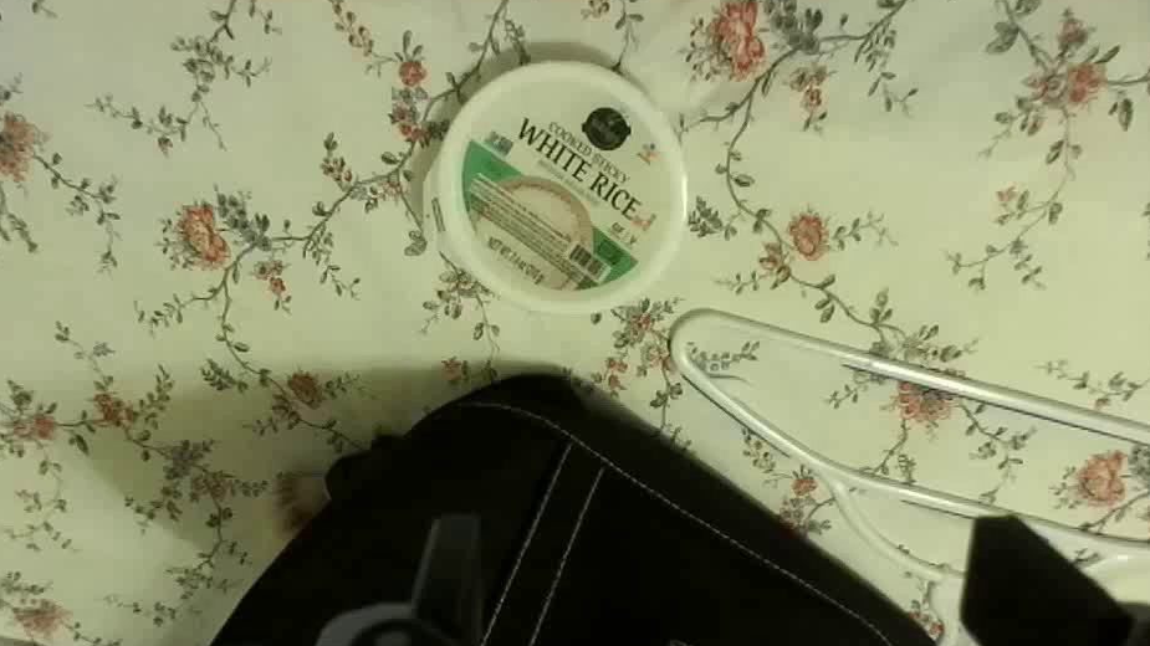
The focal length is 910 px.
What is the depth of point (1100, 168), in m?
0.475
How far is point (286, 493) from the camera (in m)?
0.628
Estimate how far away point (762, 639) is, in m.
0.500
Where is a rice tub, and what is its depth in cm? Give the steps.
Location: (565, 189)
Opposite edges: (460, 109), (666, 266)
Size in pixels = √((666 − 460)² + (266 − 109)²) = 259 px
Physical size ≈ 13.9 cm
Distance = focal length × physical size / size in pixels = 910 × 13.9 / 259 = 48.8 cm
